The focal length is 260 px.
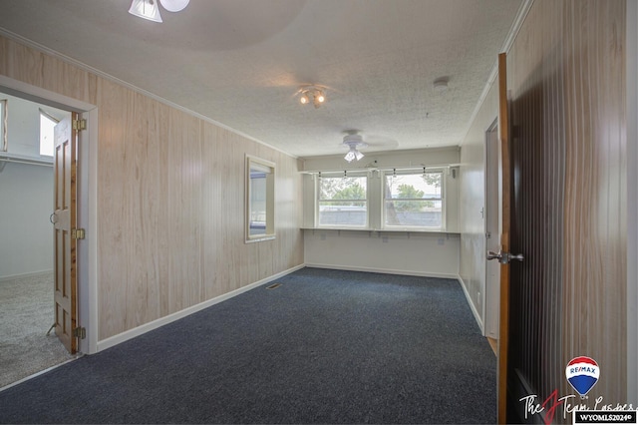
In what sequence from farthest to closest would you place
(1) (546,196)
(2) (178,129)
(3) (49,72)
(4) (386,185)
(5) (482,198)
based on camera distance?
1. (4) (386,185)
2. (2) (178,129)
3. (5) (482,198)
4. (3) (49,72)
5. (1) (546,196)

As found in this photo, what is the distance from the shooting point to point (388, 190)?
5.53m

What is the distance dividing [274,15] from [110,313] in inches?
114

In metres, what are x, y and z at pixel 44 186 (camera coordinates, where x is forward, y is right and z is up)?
(5.43, -5.69, 0.55)

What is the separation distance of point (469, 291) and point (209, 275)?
3.65 m

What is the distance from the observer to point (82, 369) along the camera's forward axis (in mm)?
2121

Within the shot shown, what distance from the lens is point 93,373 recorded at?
2.07 m

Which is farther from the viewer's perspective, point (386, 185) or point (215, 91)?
point (386, 185)

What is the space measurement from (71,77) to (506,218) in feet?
11.2

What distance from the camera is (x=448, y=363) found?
2205 mm

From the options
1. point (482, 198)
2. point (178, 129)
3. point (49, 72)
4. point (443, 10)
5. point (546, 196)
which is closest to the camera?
point (546, 196)

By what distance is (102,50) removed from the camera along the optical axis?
80.4 inches

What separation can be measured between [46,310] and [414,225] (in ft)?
19.4

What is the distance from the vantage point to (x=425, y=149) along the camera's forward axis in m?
5.15

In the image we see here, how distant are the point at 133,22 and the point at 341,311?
3.37 meters

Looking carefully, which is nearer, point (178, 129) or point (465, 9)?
point (465, 9)

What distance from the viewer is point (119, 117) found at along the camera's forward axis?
2.55 m

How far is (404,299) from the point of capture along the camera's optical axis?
3.84m

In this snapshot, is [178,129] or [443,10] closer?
[443,10]

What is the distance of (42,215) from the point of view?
5.39 metres

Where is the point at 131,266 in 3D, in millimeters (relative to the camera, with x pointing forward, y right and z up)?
(2652, -1902, -550)

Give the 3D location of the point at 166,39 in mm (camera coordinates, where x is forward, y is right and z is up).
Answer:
(1888, -1095, 1246)

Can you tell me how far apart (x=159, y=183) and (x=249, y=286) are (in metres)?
2.19
